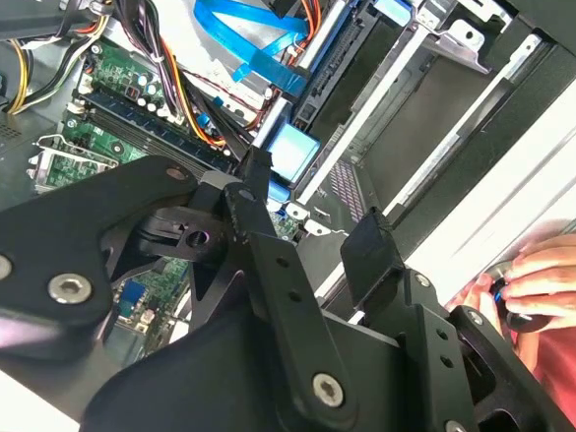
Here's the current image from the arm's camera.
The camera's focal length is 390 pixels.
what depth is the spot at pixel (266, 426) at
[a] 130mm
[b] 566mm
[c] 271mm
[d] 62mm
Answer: d
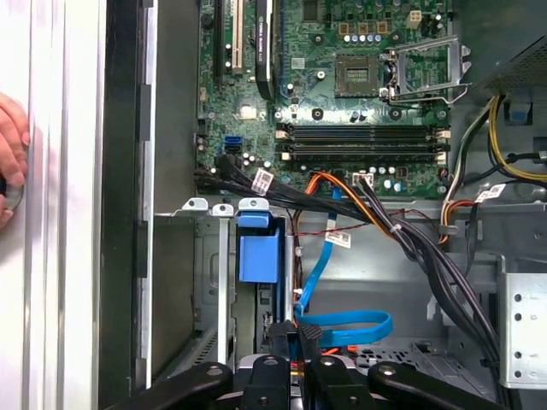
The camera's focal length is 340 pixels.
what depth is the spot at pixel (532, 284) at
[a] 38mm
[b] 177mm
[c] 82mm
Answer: b
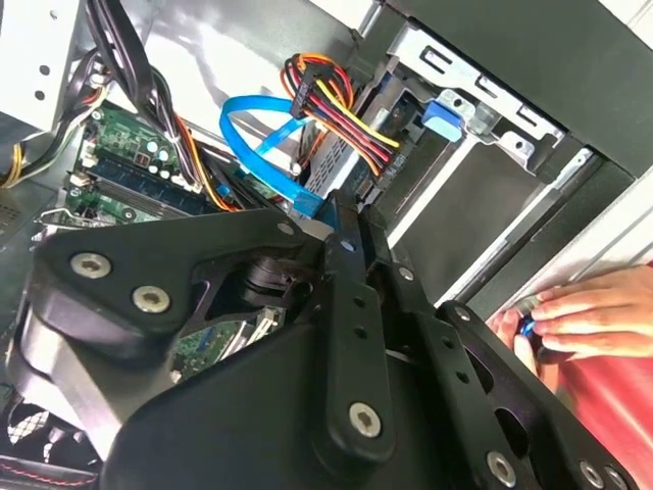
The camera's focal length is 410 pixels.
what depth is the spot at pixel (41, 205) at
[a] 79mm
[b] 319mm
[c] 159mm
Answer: b
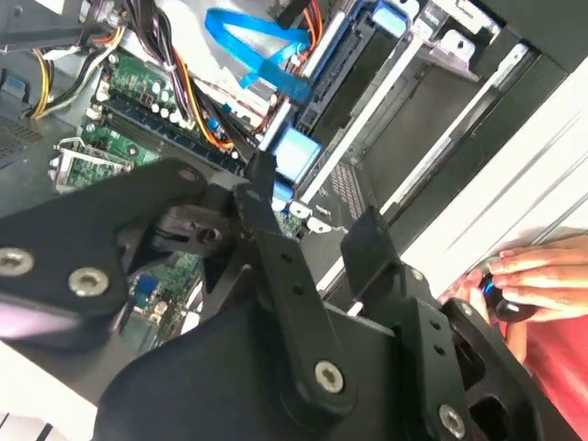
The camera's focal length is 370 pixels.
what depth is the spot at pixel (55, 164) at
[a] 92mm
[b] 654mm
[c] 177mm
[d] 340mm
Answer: d
